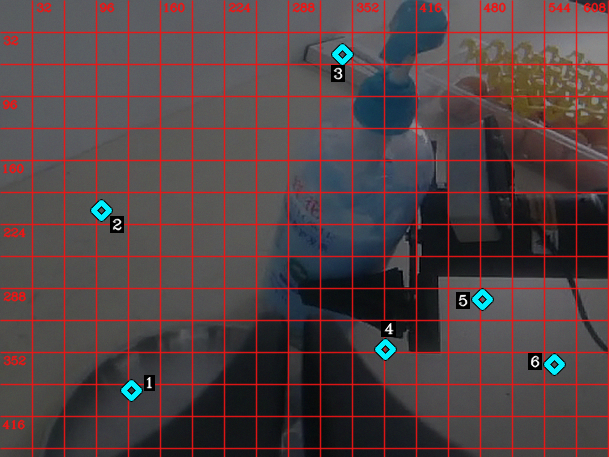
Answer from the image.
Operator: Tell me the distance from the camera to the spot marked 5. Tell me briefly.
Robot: The spot marked 5 sits about 0.515 m away.
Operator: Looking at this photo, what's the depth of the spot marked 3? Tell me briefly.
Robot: It's roughly 0.887 m from the lens.
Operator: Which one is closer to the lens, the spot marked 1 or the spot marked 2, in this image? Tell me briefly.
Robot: The spot marked 1 is the nearer one.
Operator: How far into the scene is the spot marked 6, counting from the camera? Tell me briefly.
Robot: Roughly 0.465 m.
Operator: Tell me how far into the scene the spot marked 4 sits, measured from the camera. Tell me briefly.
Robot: I'd estimate 0.446 m.
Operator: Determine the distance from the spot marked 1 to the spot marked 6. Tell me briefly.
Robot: Around 0.322 m.
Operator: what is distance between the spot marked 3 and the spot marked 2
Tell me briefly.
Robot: The distance is about 0.498 m.
